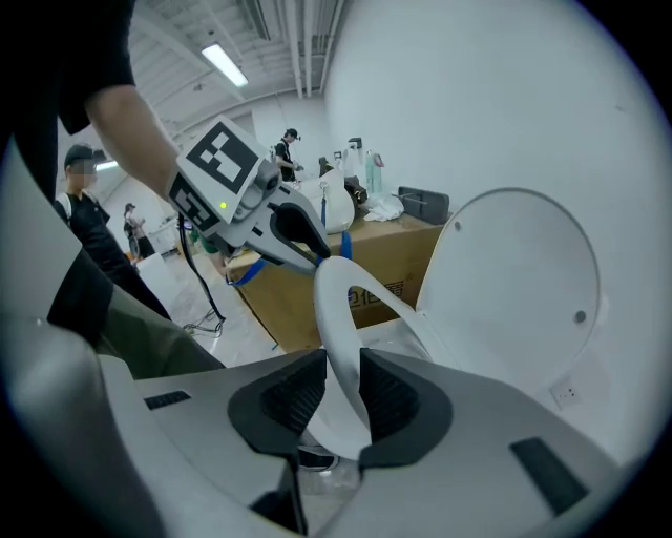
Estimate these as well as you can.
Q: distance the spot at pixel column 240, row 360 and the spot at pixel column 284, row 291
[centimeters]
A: 76.1 centimeters
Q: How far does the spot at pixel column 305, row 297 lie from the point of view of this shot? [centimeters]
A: 55.6 centimeters
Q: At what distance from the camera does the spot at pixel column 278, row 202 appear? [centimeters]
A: 18.1 centimeters
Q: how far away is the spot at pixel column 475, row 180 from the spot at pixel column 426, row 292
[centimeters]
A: 42.6 centimeters
